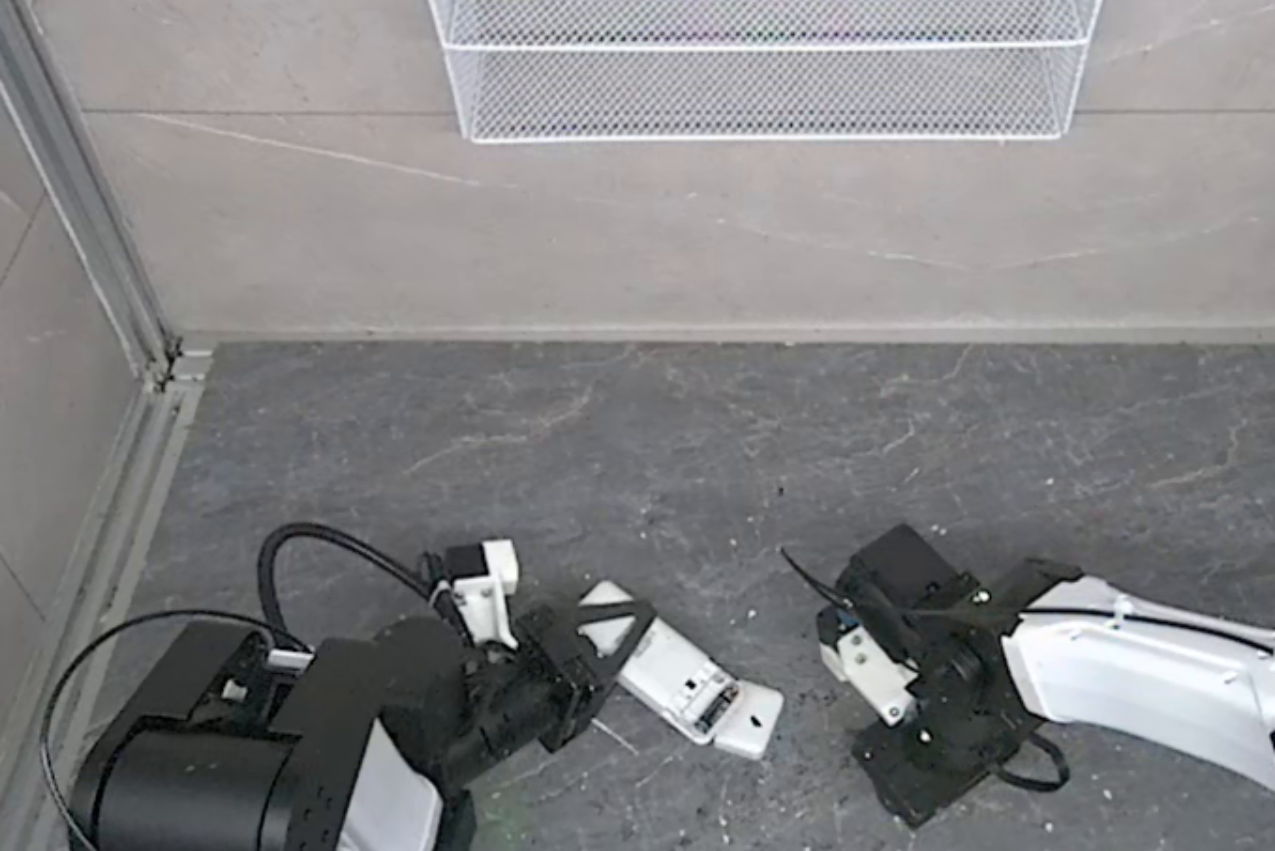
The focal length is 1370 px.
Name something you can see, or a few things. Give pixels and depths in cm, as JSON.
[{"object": "white remote control", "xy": [671, 671], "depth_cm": 94.1}, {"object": "white wire mesh basket", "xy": [553, 32], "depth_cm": 90.0}]
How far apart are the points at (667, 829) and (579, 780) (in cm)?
7.3
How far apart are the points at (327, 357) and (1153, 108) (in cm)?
73.7
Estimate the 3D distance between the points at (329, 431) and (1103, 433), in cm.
65.7
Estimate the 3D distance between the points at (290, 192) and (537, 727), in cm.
53.0
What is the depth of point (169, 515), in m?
1.11
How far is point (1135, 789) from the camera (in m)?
0.96
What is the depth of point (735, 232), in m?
1.18
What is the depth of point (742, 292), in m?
1.23
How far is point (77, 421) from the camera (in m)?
1.18
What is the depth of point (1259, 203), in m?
1.15
